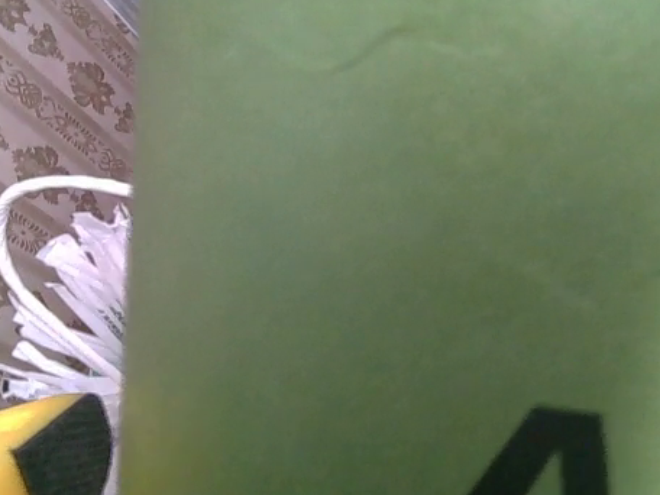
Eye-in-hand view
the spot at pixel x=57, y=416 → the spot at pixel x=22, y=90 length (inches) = 25.4
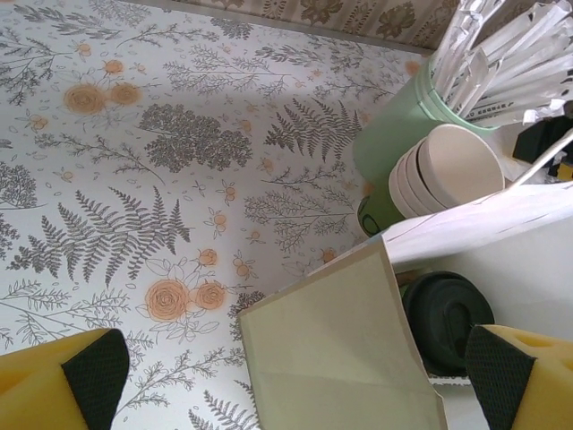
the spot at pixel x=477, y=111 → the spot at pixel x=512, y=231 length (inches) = 5.9
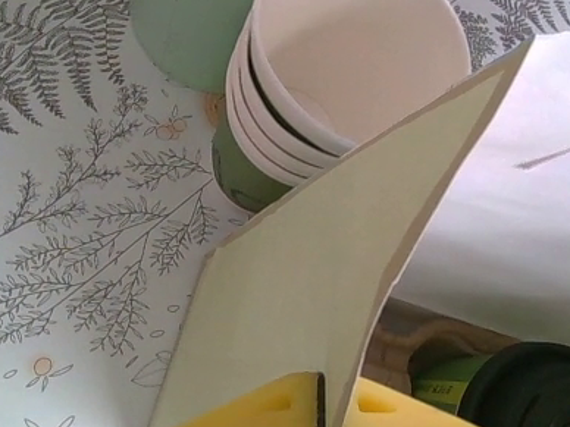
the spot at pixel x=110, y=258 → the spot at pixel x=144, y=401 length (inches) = 3.0
